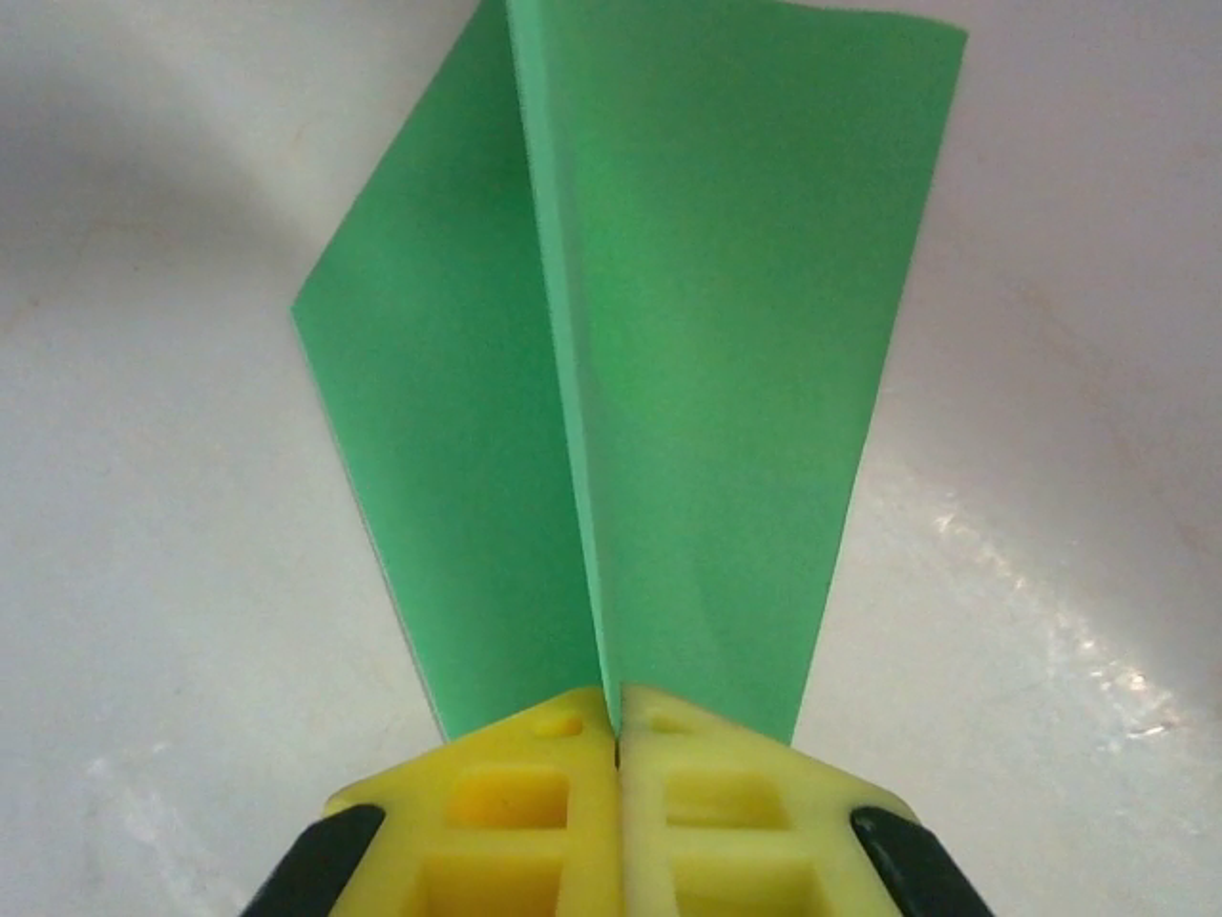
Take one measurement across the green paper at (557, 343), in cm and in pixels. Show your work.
Actual span ≈ 9.8 cm
Edge pixels: (310, 282), (867, 421)
Span in the image = √((867 − 310)² + (421 − 282)²) = 574 px
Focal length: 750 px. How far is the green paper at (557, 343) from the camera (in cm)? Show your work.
Distance = focal length × actual span / span in the image = 750 × 9.8 / 574 = 12.8 cm
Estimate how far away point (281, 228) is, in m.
0.14
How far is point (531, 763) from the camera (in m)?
0.07
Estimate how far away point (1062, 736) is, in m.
0.10
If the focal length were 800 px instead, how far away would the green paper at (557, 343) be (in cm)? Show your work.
Distance = focal length × actual span / span in the image = 800 × 9.8 / 574 = 13.7 cm
